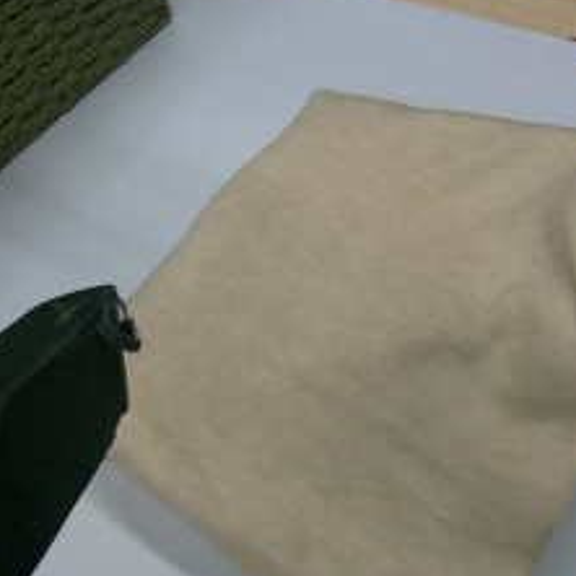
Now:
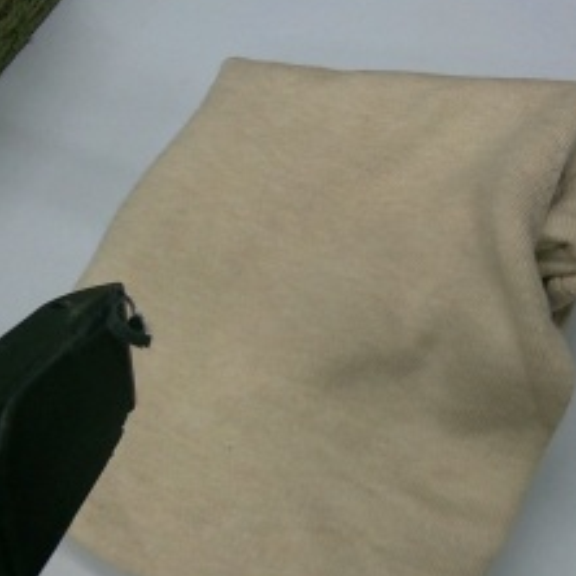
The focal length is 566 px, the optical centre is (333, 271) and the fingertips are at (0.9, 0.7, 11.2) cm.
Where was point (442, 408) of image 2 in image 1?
[506, 395]
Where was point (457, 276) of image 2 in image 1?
[527, 279]
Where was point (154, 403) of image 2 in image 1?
[235, 365]
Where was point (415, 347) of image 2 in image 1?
[485, 337]
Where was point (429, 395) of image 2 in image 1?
[494, 383]
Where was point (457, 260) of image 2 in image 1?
[527, 266]
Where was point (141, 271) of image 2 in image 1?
[235, 249]
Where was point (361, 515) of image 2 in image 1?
[425, 486]
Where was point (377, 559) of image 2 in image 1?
[438, 529]
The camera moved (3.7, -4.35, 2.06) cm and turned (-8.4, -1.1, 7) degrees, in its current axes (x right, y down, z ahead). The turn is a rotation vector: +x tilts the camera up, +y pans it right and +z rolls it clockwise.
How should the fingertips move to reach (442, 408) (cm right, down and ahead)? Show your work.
Same point in image 1: (506, 395)
Lens distortion: small
With the camera's turn undone = (506, 395) rotated by (8.4, 1.1, -7) degrees = (523, 289)
Shift in y = 289 - 408 = -119 px
Pixels from centre = 289 - 271 = 18 px
Depth = (focal length * move down - pixels from centre * move ahead) / shift = (566 * (-4.35) - 18 * 2.06) / (-119) = (-2462.1 - 37.08) / (-119) = -2499.18 / (-119) = 21.0 cm
Right of the camera = (x - centre x) * depth / focal length = (442 - 333) * 21.0 / 566 = 4.0 cm
Down from the camera = (y - centre y) * depth / focal length = (408 - 271) * 21.0 / 566 = 5.1 cm
From the fingertips = (right, down, depth) - fingertips = (4.0, 5.1, 21.0) - (0.9, 0.7, 11.2) = (3.1, 4.4, 9.8) cm
Between the fingers? no
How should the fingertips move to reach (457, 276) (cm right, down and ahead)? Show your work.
Same point in image 1: (527, 279)
Lens distortion: small
With the camera's turn undone = (527, 279) rotated by (8.4, 1.1, -7) degrees = (536, 171)
Shift in y = 171 - 276 = -105 px
Pixels from centre = 171 - 271 = -100 px
Depth = (focal length * move down - pixels from centre * move ahead) / shift = (566 * (-4.35) - (-100) * 2.06) / (-105) = (-2462.1 - (-206)) / (-105) = -2256.1 / (-105) = 21.5 cm
Right of the camera = (x - centre x) * depth / focal length = (457 - 333) * 21.5 / 566 = 4.7 cm
Down from the camera = (y - centre y) * depth / focal length = (276 - 271) * 21.5 / 566 = 0.2 cm
From the fingertips = (right, down, depth) - fingertips = (4.7, 0.2, 21.5) - (0.9, 0.7, 11.2) = (3.8, -0.5, 10.3) cm
Between the fingers? no
